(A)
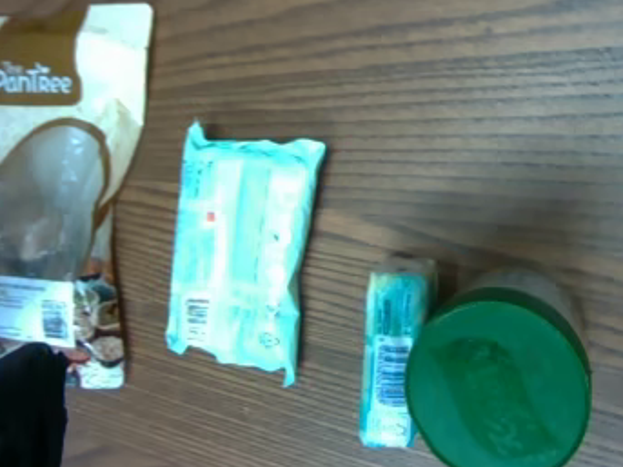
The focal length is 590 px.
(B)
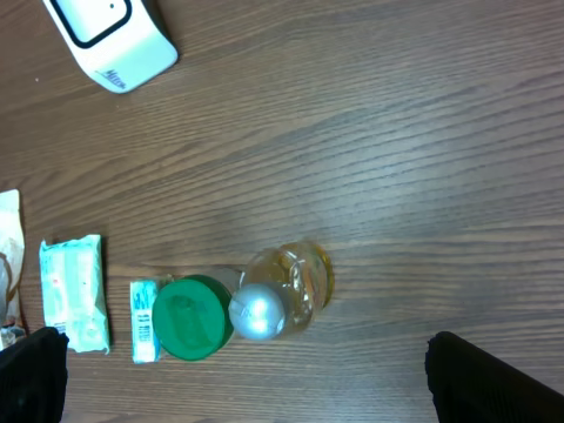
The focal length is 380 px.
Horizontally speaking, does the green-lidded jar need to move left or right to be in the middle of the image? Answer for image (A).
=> Left.
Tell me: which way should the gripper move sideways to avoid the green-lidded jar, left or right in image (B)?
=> Right.
